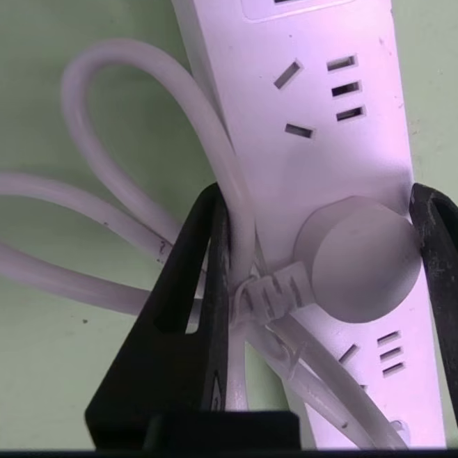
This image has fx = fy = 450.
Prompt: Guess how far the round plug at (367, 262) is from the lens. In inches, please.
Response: Around 5.1 in.

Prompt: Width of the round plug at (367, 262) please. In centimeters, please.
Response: Just about 3.4 cm.

